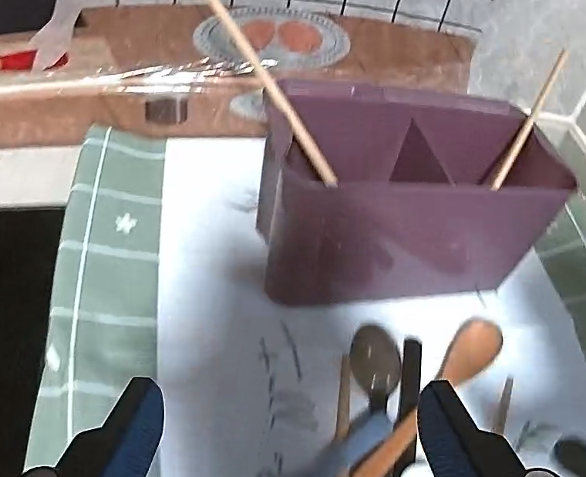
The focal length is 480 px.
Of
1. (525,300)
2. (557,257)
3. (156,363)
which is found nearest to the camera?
(156,363)

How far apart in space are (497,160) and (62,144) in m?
0.338

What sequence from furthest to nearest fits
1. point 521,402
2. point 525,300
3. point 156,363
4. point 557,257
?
point 557,257
point 525,300
point 521,402
point 156,363

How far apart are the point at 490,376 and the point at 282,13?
0.287 metres

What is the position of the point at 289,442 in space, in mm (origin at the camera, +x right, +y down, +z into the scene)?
(-2, 108, 237)

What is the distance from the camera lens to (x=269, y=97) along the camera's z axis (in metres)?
0.253

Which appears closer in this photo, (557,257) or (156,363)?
(156,363)

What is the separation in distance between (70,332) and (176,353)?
0.062m

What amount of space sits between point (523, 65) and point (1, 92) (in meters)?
0.439

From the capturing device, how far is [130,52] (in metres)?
0.319

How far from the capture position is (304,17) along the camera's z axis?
31.9 centimetres

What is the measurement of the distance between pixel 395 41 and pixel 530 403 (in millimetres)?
281

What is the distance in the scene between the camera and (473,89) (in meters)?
0.386

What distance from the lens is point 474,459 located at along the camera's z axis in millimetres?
78

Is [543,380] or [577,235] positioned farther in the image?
[577,235]

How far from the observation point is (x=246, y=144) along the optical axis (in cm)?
37.9

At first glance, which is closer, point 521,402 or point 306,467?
point 306,467

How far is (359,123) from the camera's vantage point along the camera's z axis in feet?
0.923

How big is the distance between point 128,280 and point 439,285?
0.199 m

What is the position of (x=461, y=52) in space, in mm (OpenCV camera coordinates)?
(139, -155, 354)

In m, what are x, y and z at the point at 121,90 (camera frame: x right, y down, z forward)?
(-0.129, -0.113, 0.331)

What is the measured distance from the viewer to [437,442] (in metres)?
0.095

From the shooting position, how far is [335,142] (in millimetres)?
286
